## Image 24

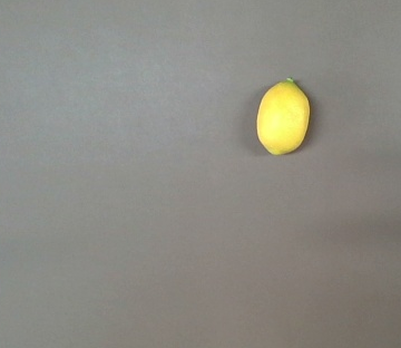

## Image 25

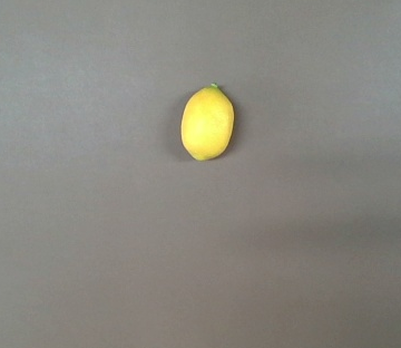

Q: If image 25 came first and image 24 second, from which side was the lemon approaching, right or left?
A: Left.
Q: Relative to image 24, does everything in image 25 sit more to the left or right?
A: Left.
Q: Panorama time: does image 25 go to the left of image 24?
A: No.
